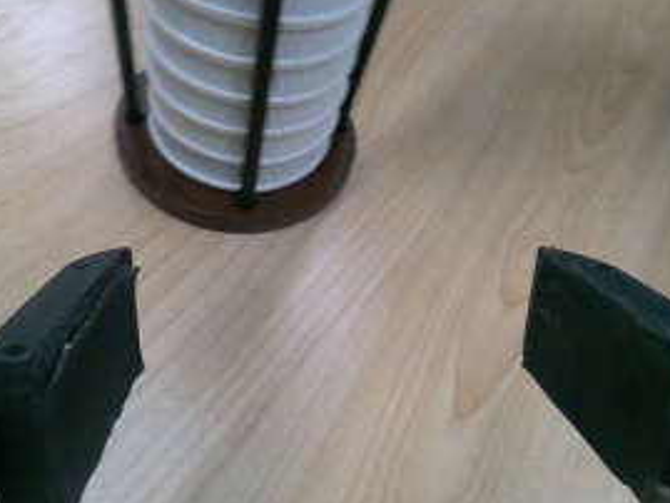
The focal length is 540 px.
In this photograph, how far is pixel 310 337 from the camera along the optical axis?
0.644 feet

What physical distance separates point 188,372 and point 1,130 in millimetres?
135

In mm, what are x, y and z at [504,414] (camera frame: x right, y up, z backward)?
(59, -57, -198)

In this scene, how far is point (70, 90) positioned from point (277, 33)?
13.7cm

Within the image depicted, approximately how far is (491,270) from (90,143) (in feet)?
0.590

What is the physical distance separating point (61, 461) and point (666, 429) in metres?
0.073

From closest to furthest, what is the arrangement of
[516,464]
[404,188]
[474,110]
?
[516,464] → [404,188] → [474,110]

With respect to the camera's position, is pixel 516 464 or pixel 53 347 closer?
pixel 53 347

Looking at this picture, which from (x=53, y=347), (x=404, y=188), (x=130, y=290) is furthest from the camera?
(x=404, y=188)

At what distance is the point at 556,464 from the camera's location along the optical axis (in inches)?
7.55

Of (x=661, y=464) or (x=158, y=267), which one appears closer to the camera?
(x=661, y=464)

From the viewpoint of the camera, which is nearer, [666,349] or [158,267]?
[666,349]

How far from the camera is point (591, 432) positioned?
83 millimetres

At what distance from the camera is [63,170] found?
210 mm

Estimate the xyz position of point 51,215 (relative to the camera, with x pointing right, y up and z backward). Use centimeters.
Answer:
(-11.0, 1.4, -19.7)

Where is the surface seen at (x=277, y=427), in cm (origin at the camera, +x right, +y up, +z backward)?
(-1.9, -5.7, -17.5)

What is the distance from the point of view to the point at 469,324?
0.217 meters

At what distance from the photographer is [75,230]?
0.644ft

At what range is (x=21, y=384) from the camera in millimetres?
59

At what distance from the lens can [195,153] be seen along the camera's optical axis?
0.658 ft

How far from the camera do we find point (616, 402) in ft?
0.253

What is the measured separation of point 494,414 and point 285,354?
7.6 centimetres
